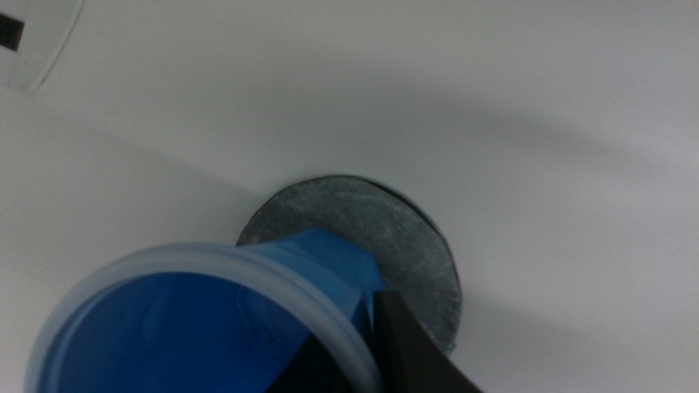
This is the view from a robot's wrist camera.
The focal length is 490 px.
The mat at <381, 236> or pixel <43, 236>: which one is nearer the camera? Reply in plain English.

Comparing how far the mat at <381, 236> and pixel <43, 236> are from the camera, the nearer is the mat at <381, 236>.

